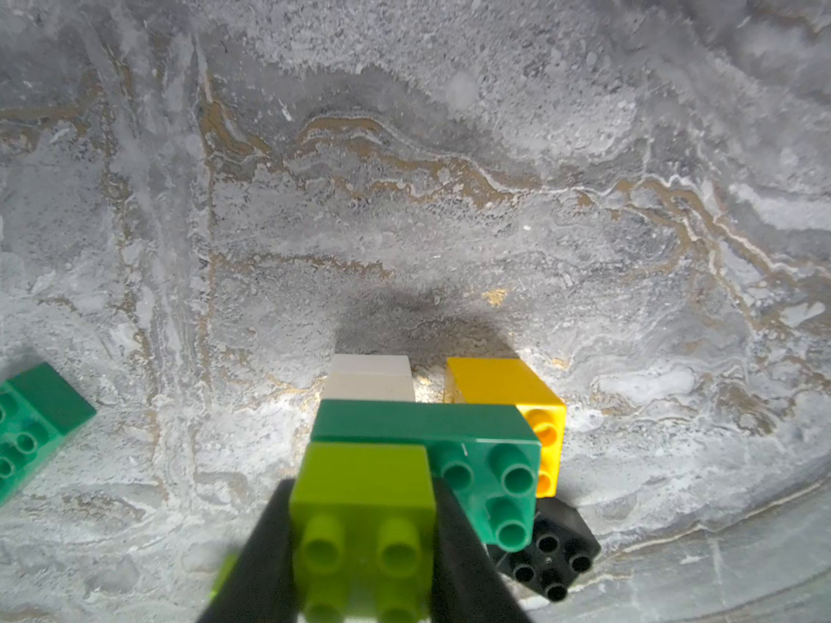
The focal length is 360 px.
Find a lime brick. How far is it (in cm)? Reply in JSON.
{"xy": [360, 504], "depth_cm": 7.2}
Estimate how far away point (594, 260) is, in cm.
12.6
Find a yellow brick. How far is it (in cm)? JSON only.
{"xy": [505, 382], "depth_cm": 12.1}
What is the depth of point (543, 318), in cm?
13.2
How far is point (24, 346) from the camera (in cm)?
14.7
